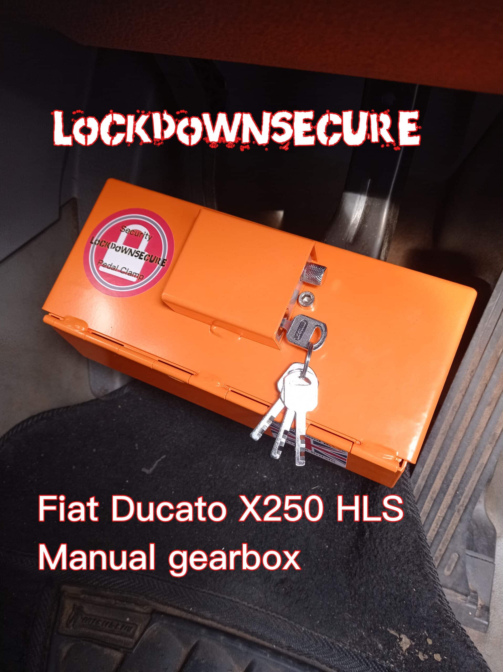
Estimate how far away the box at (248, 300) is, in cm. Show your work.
Opposite edges: (74, 241), (443, 389)
Real size ≈ 34.0 cm
Size in the image = √((443 − 74)² + (389 − 241)²) = 398 px
Focal length ≈ 540 px
Distance from the camera = focal length × real size / size in the image = 540 × 34.0 / 398 = 46.1 cm
